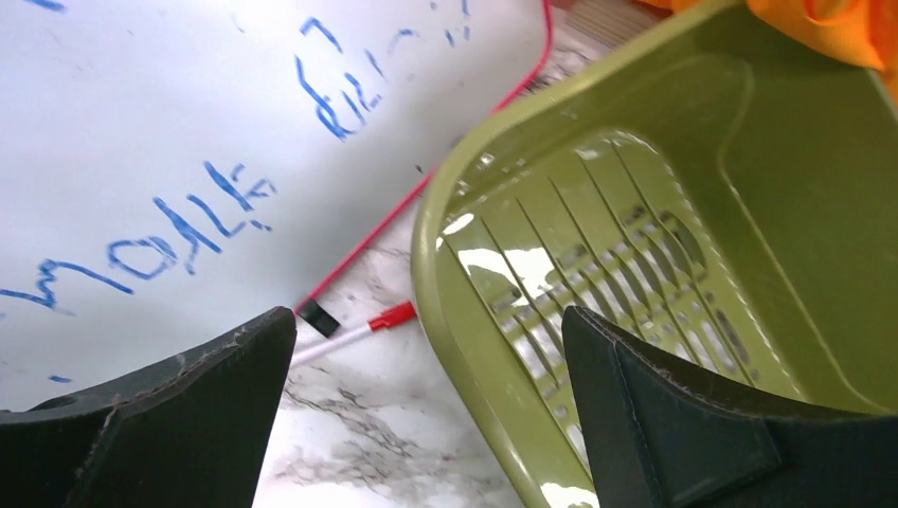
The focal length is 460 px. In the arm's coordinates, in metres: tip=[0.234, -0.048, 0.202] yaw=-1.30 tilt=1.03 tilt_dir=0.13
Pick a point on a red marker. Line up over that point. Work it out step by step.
Red marker: pixel (400, 314)
Where the gripper would land: (418, 318)
Gap right in the image ≈ 0.012 m, ignoring height (the point only appears left of the landing spot because of the viewpoint)
Gap up in the image ≈ 0.004 m
Image right, in the arm's axes = (cos(yaw), sin(yaw)) = (cos(-1.30), sin(-1.30)) = (0.267, -0.964)
Image up, in the arm's axes = (-sin(yaw), cos(yaw)) = (0.964, 0.267)
Move = gap right × image right + gap up × image up = 0.012 × (0.267, -0.964) + 0.004 × (0.964, 0.267) = (0.007, -0.011) m
Goal = tip + move = (0.234, -0.048) + (0.007, -0.011) = (0.241, -0.059) m
Distance to move = √(0.007² + (-0.011)²) = 0.013 m
Lined up already (within 0.02 m)? 0.013 < 0.02, so yes
